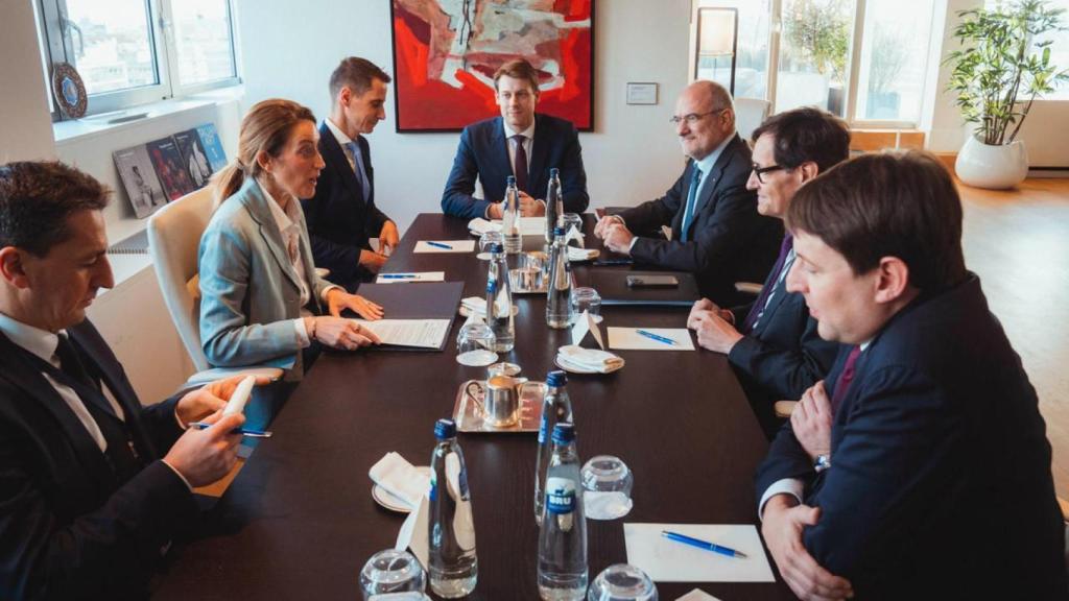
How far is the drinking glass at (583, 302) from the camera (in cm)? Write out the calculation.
Edges: (575, 287), (575, 321)
Actual span ≈ 9.7 cm
Span in the image = 321 - 287 = 34 px
Focal length ≈ 880 px
Distance from the camera = focal length * actual span / span in the image = 880 * 9.7 / 34 = 251.1 cm
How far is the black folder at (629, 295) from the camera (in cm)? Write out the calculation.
Edges: (576, 285), (697, 290)
Actual span ≈ 37.2 cm
Span in the image = sqrt((697 - 576)^2 + (290 - 285)^2) = 121 px
Distance from the camera = focal length * actual span / span in the image = 880 * 37.2 / 121 = 270.5 cm
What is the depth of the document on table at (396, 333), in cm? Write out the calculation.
Edges: (354, 320), (450, 324)
Actual span ≈ 25.1 cm
Span in the image = sqrt((450 - 354)^2 + (324 - 320)^2) = 96 px
Distance from the camera = focal length * actual span / span in the image = 880 * 25.1 / 96 = 230.1 cm
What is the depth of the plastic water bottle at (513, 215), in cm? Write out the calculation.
Edges: (509, 176), (512, 254)
Actual span ≈ 29.5 cm
Span in the image = sqrt((512 - 509)^2 + (254 - 176)^2) = 78 px
Distance from the camera = focal length * actual span / span in the image = 880 * 29.5 / 78 = 332.8 cm
